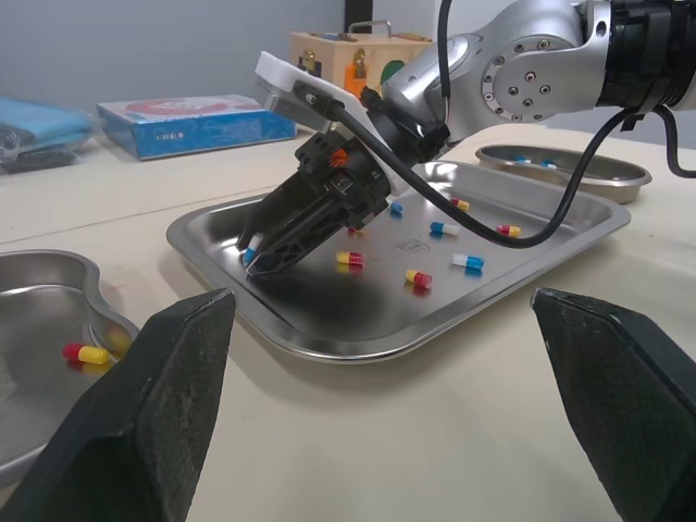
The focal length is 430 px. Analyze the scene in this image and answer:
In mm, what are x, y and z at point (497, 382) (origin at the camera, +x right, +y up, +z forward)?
(64, -53, 188)

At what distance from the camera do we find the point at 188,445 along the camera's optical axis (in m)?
0.072

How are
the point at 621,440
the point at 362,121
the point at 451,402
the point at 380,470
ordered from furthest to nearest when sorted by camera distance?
1. the point at 362,121
2. the point at 451,402
3. the point at 380,470
4. the point at 621,440

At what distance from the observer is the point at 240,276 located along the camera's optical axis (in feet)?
0.875

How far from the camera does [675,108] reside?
22.9 centimetres

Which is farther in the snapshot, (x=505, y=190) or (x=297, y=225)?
(x=505, y=190)

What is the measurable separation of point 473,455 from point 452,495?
0.063 ft

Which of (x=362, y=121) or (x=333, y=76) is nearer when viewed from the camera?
(x=362, y=121)

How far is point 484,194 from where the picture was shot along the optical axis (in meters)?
0.412

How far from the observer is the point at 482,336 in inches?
8.52

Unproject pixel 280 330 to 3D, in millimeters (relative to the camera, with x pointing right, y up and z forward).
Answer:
(-30, -29, 181)

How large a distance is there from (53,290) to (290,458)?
17.4 cm

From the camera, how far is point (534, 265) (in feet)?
0.813

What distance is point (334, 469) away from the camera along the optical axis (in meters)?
0.149

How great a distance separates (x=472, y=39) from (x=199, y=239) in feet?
0.696

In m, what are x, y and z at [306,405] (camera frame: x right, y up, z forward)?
(-0.018, -0.058, 0.173)

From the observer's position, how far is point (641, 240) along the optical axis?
1.060 feet

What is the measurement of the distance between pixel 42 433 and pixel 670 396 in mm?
185

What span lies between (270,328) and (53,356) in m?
0.103

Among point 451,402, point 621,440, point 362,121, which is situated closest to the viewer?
point 621,440

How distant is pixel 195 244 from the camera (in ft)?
0.942

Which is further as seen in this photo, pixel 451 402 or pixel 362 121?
pixel 362 121

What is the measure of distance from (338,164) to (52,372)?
166 millimetres
